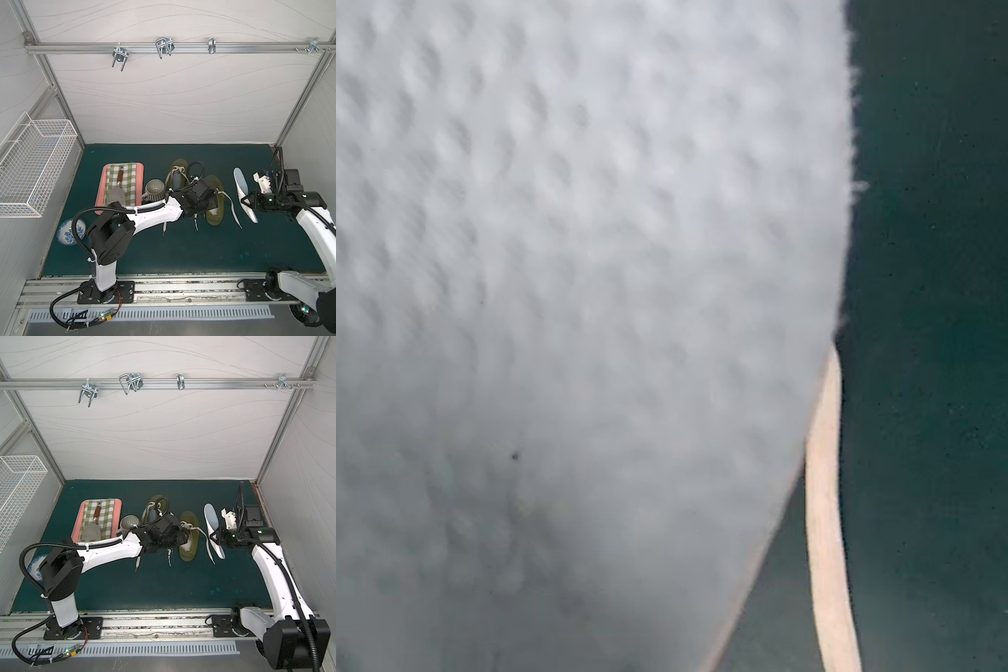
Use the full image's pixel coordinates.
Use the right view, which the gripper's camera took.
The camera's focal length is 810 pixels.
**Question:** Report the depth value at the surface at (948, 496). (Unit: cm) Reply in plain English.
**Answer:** The depth of the surface at (948, 496) is 26.3cm.

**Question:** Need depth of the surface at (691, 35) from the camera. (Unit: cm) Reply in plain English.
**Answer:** The z-distance from the camera to the surface at (691, 35) is 8.1cm.

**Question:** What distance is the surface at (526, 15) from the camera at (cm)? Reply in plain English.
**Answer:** From the lens, the surface at (526, 15) is about 7.5cm away.

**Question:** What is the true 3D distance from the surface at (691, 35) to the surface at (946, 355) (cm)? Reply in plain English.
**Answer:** In the real scene, the surface at (691, 35) and the surface at (946, 355) are separated by 20.7cm, point to point.

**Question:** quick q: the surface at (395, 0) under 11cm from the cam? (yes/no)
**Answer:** Yes.

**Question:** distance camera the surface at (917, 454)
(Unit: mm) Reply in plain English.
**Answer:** Along the camera's viewing axis, the surface at (917, 454) is 267mm out.

